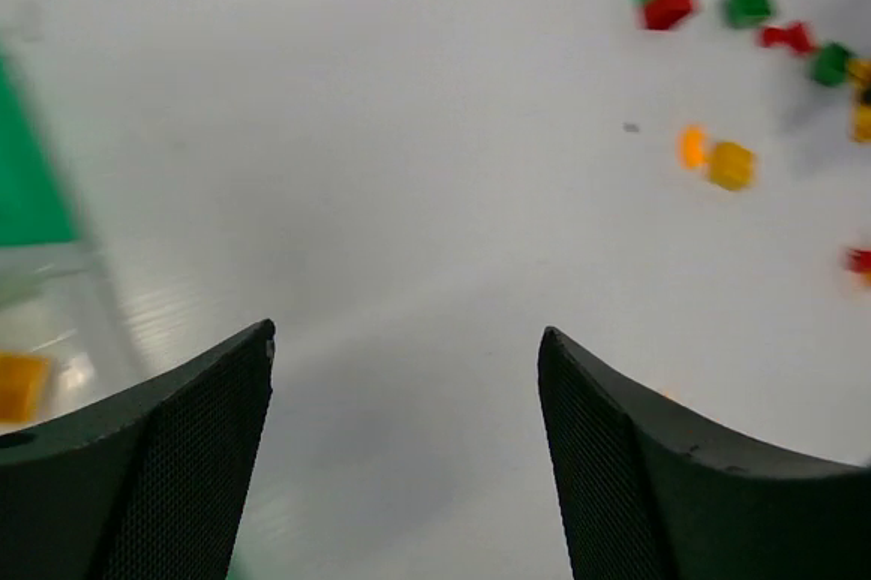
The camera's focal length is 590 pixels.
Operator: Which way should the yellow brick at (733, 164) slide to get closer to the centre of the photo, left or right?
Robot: Left
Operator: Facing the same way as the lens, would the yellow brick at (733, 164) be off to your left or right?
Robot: Right
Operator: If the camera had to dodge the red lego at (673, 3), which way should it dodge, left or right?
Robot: Left
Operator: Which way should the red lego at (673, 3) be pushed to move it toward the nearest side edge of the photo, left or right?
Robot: Right
